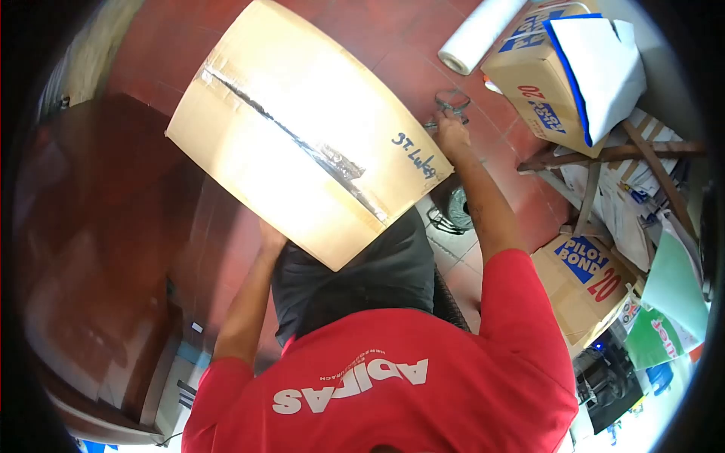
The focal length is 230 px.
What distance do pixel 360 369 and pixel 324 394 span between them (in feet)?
0.17

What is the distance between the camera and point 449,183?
0.54 metres

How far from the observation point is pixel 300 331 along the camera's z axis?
0.41m

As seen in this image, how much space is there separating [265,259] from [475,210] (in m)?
0.40

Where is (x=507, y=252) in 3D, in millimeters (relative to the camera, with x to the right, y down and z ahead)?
(184, 19, 261)

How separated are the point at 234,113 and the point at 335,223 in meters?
0.26

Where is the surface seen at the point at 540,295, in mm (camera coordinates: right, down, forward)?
(195, 64, 200)

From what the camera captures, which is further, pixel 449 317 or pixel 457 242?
pixel 457 242

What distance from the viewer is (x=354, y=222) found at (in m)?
0.39

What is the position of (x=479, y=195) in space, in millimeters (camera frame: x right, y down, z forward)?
(188, -71, 346)

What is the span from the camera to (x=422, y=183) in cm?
35.9

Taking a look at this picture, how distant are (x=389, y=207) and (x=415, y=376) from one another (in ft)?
0.88

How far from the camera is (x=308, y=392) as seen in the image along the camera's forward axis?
0.21m

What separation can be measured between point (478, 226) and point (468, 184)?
87 mm

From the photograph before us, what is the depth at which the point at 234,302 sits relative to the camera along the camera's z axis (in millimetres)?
372

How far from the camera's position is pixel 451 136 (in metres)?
0.44

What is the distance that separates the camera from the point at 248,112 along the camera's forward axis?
28.0 centimetres

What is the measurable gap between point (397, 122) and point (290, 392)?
0.38m

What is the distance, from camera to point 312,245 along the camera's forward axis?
41.0cm
